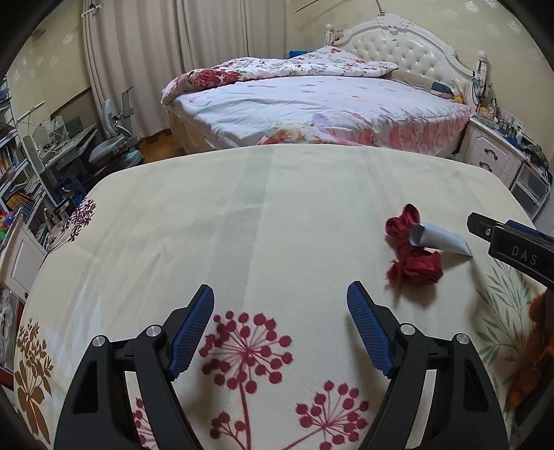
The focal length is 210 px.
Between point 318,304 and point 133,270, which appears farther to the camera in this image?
point 133,270

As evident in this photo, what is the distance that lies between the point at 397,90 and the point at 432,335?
47.39 inches

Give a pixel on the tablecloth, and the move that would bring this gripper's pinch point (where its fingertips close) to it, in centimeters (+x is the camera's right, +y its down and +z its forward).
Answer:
[242,215], offset (-3.3, -5.1, 5.9)

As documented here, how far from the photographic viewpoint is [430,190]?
0.662ft

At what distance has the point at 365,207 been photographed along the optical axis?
0.187 metres

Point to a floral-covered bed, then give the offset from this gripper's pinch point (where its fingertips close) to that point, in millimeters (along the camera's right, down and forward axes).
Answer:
(312, 104), offset (75, -333, 294)

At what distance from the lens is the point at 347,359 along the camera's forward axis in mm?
105

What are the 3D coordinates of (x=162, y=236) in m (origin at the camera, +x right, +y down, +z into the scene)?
(-0.110, 0.003, 0.178)

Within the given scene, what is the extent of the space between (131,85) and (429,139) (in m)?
2.630

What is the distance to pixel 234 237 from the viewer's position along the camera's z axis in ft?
0.565

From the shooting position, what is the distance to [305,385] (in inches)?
3.81

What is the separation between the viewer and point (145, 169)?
0.902 feet

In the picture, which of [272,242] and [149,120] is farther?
[149,120]

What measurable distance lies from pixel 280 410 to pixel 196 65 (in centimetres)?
273.5

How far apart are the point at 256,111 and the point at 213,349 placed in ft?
1.611

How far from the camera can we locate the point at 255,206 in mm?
195

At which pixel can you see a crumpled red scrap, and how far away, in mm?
[414,256], 126 mm

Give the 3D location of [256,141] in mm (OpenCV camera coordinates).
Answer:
(-44, -168, 365)

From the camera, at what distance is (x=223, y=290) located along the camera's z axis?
0.141 meters

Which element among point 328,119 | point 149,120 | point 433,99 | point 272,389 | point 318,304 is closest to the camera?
point 272,389
